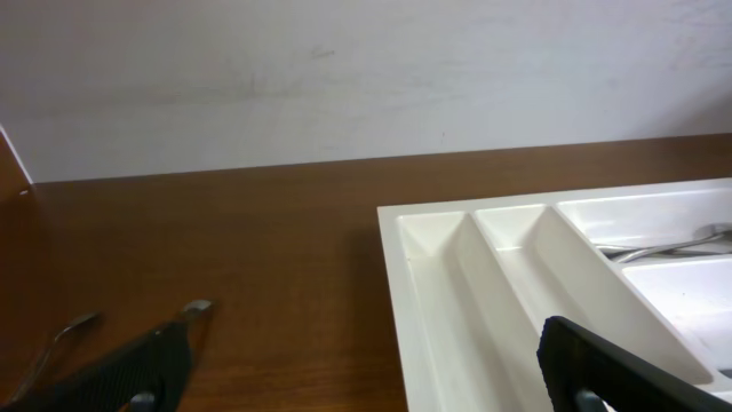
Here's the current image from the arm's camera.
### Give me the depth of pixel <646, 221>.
0.386 meters

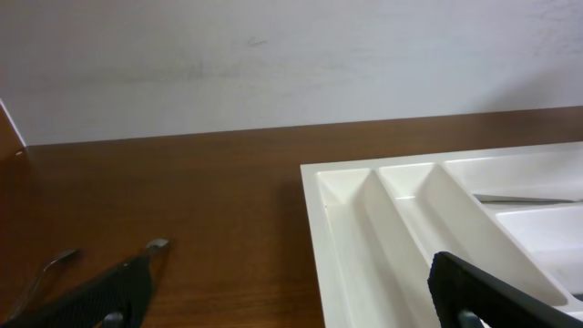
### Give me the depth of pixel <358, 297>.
0.271 meters

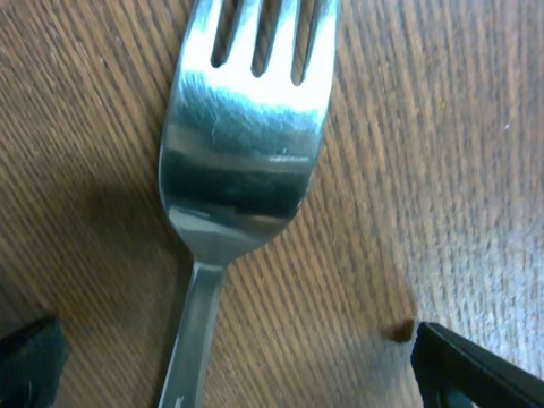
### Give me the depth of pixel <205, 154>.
0.068 meters

